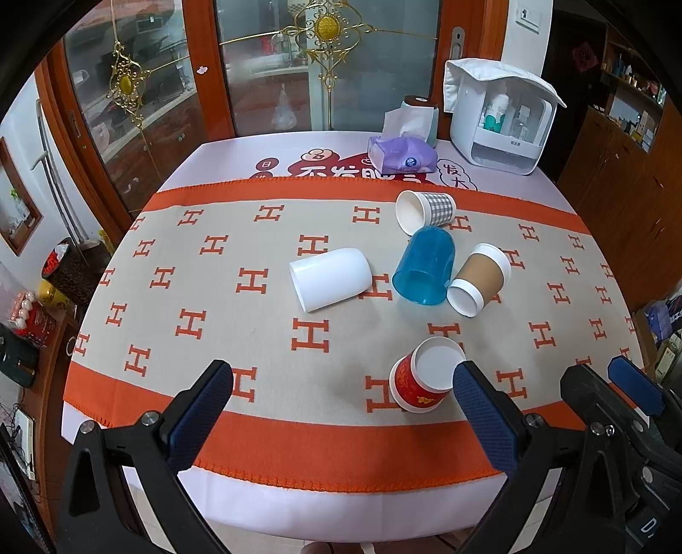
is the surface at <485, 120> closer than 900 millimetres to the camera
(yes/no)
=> yes
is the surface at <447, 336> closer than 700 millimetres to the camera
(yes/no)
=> yes
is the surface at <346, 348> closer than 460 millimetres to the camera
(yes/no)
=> yes
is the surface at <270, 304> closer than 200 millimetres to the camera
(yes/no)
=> no
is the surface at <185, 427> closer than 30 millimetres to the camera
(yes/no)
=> no
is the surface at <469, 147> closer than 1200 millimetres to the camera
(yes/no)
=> yes
